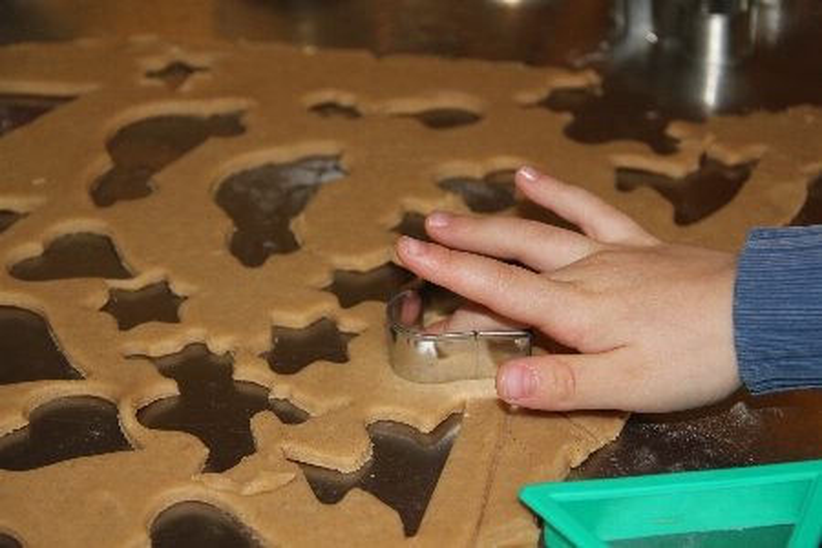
> Along the viewing direction, how far away is the metal cookie cutter seen at (446, 346) (m)? Return JSON.
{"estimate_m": 0.553}
> Quick one: depth of the surface at (788, 441) (m)? Return JSON.
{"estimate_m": 0.543}
> how far away is the surface at (221, 395) from the camera in this shot
[m] Return JSON.
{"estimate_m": 0.560}
> ok so the surface at (77, 203) and the surface at (296, 400), which one is further away from the camera in this shot
Return JSON.
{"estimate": "surface at (77, 203)"}
